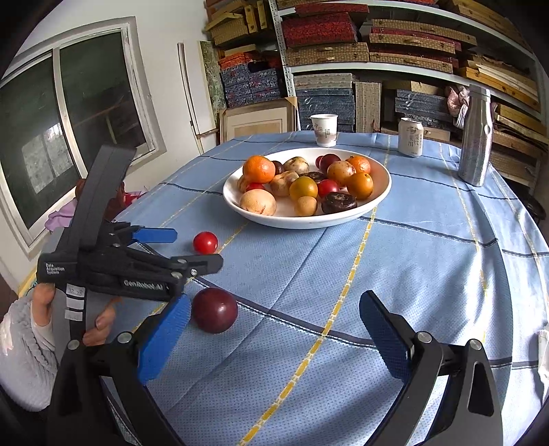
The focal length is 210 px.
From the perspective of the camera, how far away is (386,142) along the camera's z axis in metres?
0.493

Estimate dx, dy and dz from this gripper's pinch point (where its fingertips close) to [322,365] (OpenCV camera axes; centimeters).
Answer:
(3.3, 6.1, 0.3)

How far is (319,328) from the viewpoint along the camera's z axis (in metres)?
0.160

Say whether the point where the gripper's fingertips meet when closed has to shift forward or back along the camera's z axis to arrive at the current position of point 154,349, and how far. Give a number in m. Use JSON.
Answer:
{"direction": "back", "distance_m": 0.062}

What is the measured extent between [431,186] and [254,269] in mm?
338

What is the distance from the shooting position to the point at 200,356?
0.149 m

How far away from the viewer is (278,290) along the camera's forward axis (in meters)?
0.197

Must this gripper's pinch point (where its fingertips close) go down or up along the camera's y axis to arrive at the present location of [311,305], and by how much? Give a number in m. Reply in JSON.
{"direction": "down", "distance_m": 0.026}

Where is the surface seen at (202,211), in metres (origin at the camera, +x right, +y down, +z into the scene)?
(-0.126, -0.038, 0.345)

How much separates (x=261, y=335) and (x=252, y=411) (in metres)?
0.066

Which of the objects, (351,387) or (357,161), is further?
(357,161)

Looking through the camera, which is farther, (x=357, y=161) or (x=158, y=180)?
(x=158, y=180)

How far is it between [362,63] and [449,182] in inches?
42.71

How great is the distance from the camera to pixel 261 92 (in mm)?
1343

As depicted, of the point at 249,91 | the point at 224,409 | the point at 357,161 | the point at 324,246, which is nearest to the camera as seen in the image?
the point at 224,409

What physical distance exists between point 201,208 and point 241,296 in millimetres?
211

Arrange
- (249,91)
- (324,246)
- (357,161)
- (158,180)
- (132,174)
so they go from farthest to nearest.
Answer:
(249,91) > (158,180) > (132,174) > (357,161) > (324,246)

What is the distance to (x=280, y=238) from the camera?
0.255 metres

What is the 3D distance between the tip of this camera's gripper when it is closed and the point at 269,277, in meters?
0.084

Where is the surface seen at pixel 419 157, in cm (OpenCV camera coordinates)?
(35.1, -18.7, 40.5)

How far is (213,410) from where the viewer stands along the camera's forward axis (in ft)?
0.359

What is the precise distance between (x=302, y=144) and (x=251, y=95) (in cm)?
120.1

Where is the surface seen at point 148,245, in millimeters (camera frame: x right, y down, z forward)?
(-203, 19, 293)

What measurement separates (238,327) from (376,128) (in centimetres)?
141.1

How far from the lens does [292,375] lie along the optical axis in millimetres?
130

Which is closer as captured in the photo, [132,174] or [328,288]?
[328,288]

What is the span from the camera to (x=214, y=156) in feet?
1.912
